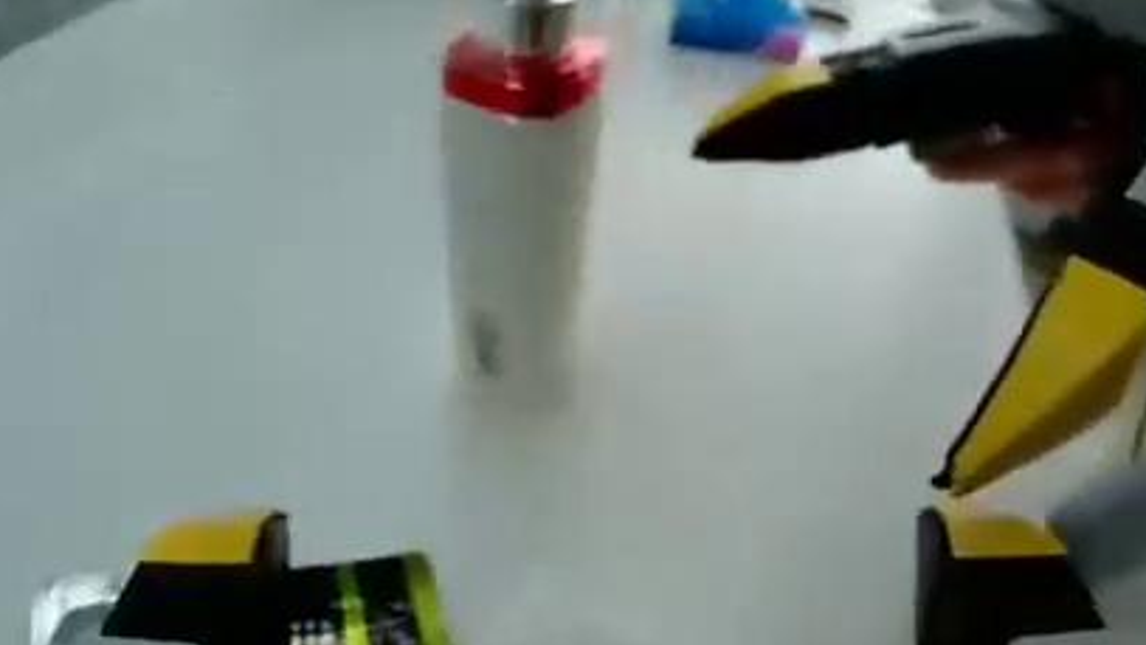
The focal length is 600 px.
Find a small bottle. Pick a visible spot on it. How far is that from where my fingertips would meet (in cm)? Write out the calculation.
Where the fingertips would meet: pixel (571, 493), depth ≈ 12.4 cm
Small bottle: pixel (522, 77), depth ≈ 14.4 cm
Ahead = object depth − fingertip depth = 14.4 − 12.4 = 2.0 cm
Right of the fingertips ≈ -1.3 cm
Down from the fingertips ≈ -9.7 cm
Total distance = √(ahead² + right² + down²) = √(2.0² + (-1.3)² + (-9.7)²) = 10.0 cm
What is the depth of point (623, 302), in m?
0.27
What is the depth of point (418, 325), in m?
0.25
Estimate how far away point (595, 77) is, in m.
0.16
